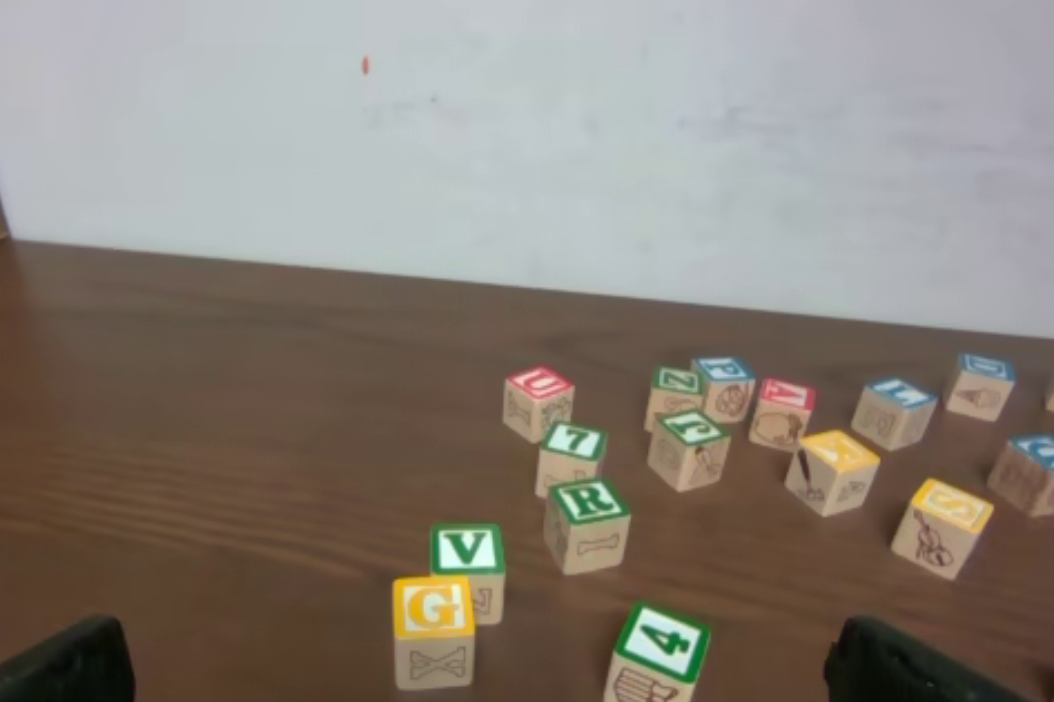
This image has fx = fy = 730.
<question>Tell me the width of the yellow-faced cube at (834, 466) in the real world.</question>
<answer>4.1 centimeters</answer>
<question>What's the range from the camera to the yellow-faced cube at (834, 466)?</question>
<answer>36.5 centimeters</answer>
